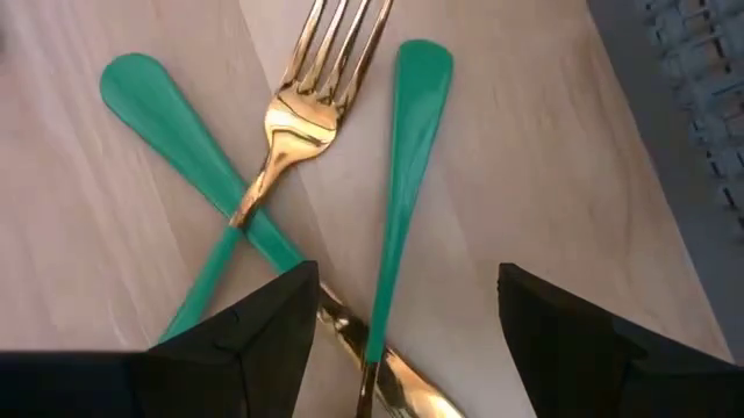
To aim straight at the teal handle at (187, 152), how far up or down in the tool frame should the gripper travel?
2.9 cm up.
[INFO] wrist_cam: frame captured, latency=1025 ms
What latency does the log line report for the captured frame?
The log line reports a latency of 1025 ms.
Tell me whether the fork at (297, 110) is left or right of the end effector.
Left.
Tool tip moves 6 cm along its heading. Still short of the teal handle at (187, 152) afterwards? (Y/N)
N.
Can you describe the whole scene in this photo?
Several pieces of cutlery with green handles and shiny gold-coloured metal lie crossing one another on a pale surface. Two black gripper fingers reach in from the bottom edge, and part of a grey object with a grid-like texture shows at the upper right.
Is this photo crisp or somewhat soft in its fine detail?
The photo is somewhat soft, with fine detail slightly blurred.
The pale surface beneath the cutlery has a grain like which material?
Wood
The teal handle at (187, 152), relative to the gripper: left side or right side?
Left.
